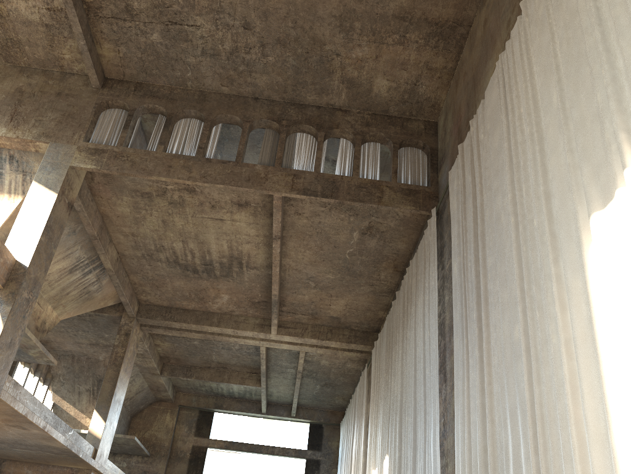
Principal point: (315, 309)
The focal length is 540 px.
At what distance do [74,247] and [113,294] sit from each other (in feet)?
9.95

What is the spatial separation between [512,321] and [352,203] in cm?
602

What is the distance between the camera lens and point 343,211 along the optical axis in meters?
12.9

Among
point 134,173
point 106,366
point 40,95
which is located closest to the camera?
point 134,173

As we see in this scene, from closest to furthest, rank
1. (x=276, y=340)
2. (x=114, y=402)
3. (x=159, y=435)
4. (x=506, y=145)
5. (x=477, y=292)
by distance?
(x=506, y=145) < (x=477, y=292) < (x=114, y=402) < (x=276, y=340) < (x=159, y=435)

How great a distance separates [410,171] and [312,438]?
54.4ft

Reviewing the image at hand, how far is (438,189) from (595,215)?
7.45m

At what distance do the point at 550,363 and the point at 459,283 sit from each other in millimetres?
3588

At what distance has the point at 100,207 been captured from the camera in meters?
13.7

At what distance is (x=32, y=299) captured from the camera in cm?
1066

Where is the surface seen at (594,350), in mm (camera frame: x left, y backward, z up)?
(-2404, -4668, -349)

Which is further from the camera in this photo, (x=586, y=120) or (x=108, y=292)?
(x=108, y=292)

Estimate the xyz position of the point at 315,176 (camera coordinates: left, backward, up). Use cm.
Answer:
(-1, -1195, 294)

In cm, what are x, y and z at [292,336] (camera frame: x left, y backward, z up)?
(77, -1815, -86)

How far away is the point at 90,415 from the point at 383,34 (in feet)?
61.3

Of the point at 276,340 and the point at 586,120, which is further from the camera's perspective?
the point at 276,340

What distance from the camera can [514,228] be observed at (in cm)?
672

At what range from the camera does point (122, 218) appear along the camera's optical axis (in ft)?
46.0

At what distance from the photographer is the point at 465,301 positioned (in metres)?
8.41

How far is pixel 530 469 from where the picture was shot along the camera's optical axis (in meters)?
5.56

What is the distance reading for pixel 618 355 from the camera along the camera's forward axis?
4217 mm

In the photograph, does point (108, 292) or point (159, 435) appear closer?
point (108, 292)

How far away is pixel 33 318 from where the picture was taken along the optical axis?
47.8 feet
